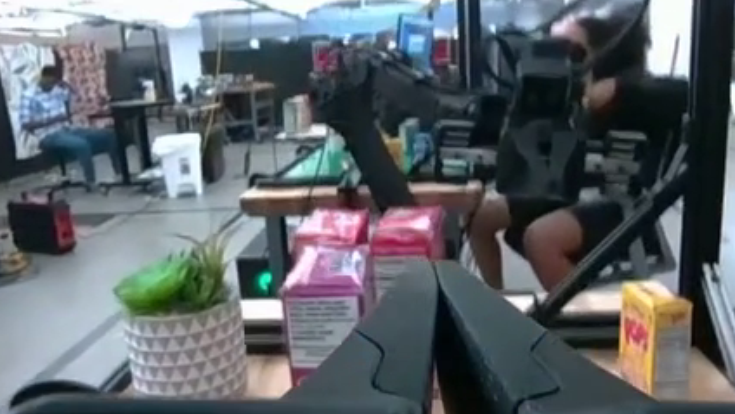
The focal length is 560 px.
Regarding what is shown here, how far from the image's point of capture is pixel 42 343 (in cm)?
290.4

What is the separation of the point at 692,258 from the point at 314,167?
5.653 ft

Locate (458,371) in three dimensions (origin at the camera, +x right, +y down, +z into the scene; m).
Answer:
(0.014, 0.024, 0.083)

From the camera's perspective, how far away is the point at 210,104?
221.03 inches

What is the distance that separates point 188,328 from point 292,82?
5.10m

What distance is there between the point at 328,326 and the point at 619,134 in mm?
336

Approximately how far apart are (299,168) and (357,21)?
3.44m

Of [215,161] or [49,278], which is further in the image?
[215,161]

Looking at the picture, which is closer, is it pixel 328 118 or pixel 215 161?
pixel 328 118

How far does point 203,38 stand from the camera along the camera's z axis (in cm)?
551.2

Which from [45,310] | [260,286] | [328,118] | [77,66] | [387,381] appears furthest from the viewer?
[77,66]

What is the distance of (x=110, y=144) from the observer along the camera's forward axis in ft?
18.47

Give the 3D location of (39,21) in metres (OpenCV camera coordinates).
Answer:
(-3.074, -1.739, 5.276)

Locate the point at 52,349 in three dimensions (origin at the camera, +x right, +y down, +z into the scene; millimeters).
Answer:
(-1562, 706, 2851)

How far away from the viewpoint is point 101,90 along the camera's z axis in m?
5.45

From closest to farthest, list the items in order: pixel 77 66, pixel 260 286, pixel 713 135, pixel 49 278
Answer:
pixel 713 135 → pixel 260 286 → pixel 49 278 → pixel 77 66

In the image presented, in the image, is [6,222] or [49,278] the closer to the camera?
[49,278]

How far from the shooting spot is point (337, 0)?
5.20 m

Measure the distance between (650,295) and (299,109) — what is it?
1886mm

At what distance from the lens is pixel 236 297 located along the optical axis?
0.67 metres

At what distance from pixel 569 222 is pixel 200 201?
447.7 centimetres

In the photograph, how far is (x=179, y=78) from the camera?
18.565 ft

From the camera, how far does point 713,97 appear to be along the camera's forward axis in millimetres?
639
